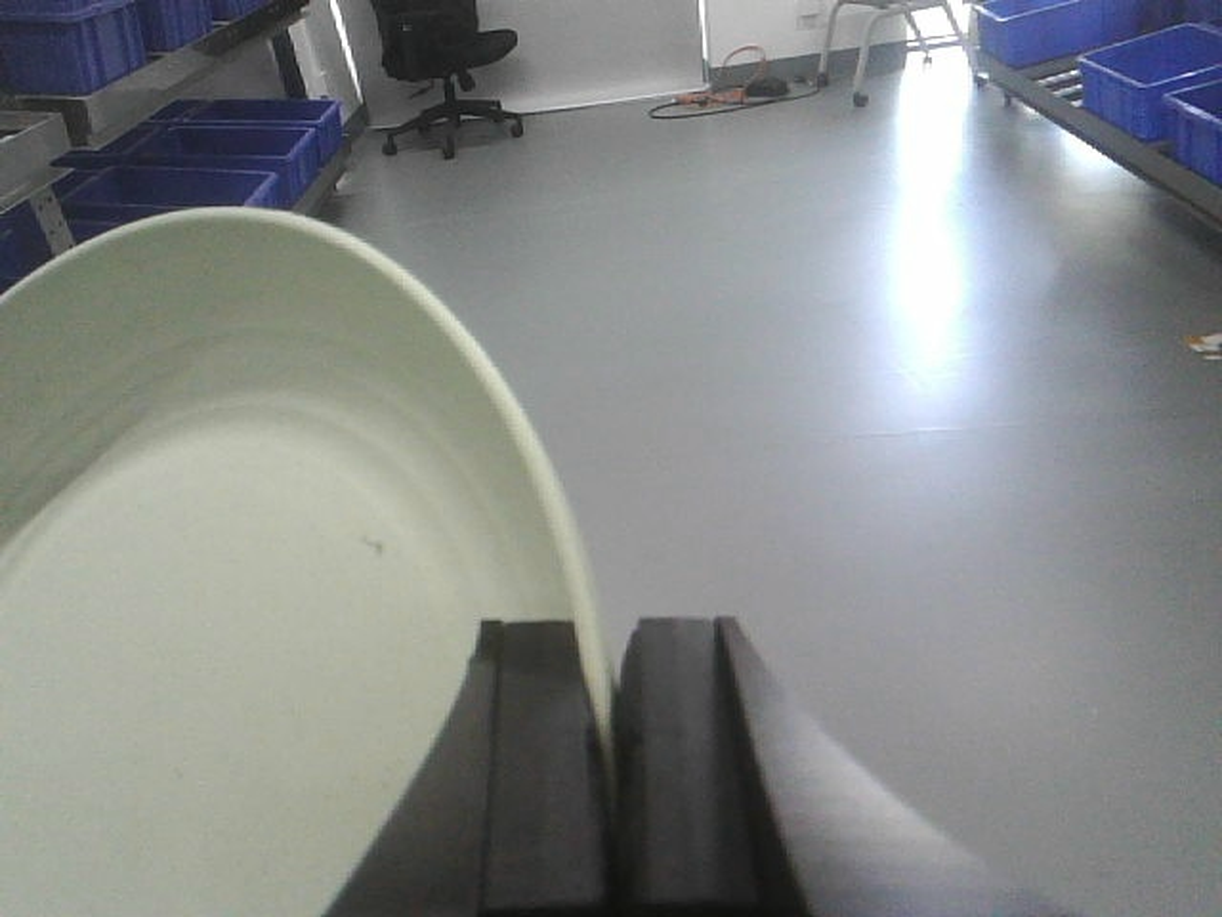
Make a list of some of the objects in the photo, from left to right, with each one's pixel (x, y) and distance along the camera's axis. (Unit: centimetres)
blue plastic bin: [62, 48]; 190.6 cm
blue plastic bin: [115, 193]; 285.9 cm
blue plastic bin: [287, 151]; 340.1 cm
blue plastic bin: [323, 115]; 356.7 cm
metal shelf rack: [1053, 88]; 303.3 cm
blue plastic bin: [1125, 85]; 239.7 cm

